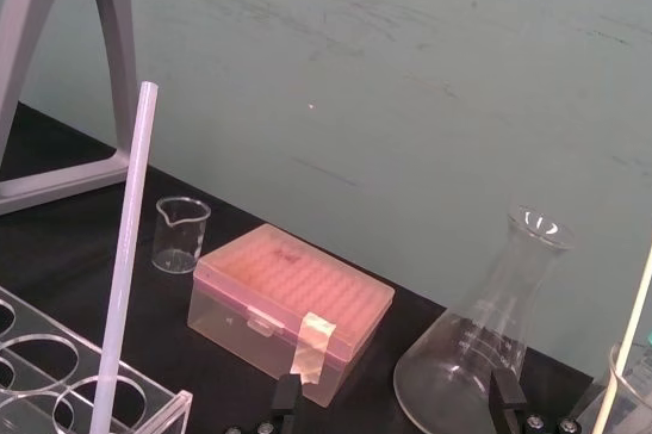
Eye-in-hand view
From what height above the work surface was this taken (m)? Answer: 0.234 m
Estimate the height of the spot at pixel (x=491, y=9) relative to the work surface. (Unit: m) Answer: 0.264 m
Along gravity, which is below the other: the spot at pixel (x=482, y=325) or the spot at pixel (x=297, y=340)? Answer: The spot at pixel (x=297, y=340)
